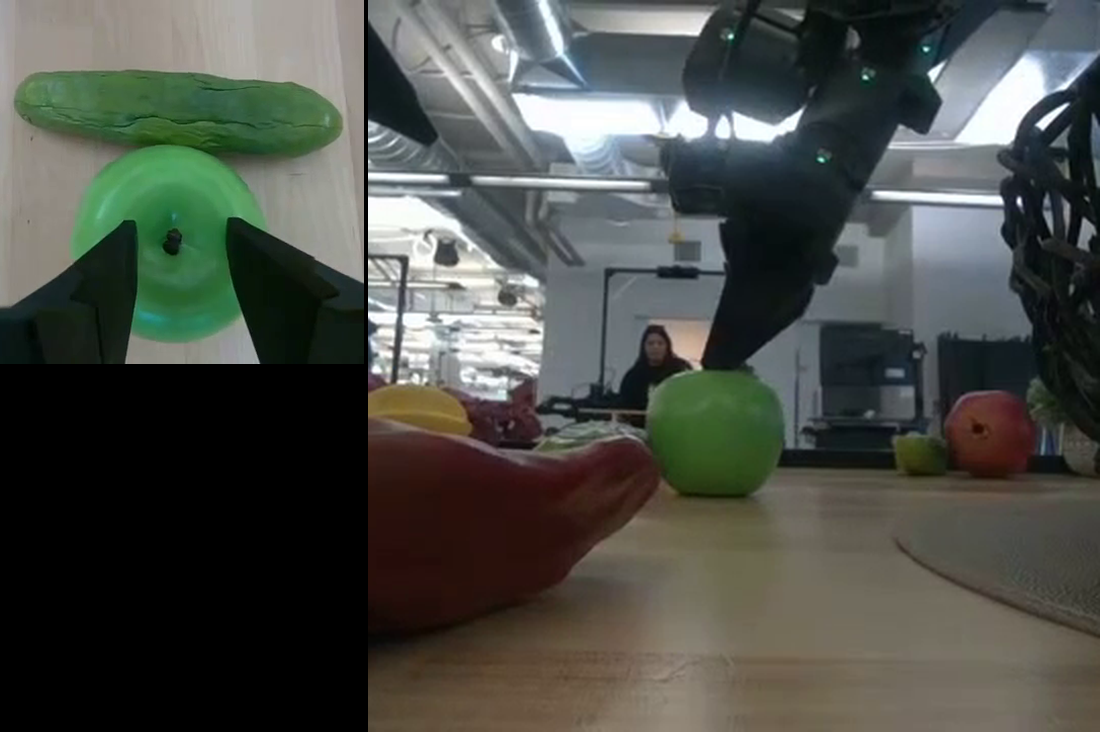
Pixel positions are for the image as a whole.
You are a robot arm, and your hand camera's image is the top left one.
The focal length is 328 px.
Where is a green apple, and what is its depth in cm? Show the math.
Pixel: (166, 238)
Endpoints: (138, 333), (192, 149)
Size in pixels = √((192 − 138)² + (333 − 149)²) = 192 px
True size ≈ 6.9 cm
Depth = focal length × true size / size in pixels = 328 × 6.9 / 192 = 11.8 cm
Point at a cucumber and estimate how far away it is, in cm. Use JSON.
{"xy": [178, 112], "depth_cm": 14.6}
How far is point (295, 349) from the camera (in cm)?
6.8
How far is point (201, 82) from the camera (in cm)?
14.6
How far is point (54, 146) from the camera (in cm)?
18.3
